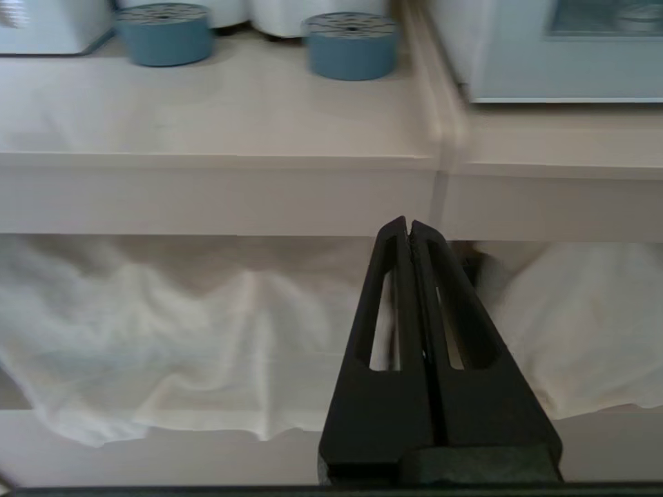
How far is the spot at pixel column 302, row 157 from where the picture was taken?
42.4 cm

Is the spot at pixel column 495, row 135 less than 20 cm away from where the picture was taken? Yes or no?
no

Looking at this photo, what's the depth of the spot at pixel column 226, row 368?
75.5 cm

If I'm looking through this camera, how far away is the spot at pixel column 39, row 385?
78.0 cm

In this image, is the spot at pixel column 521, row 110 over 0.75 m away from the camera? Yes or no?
no

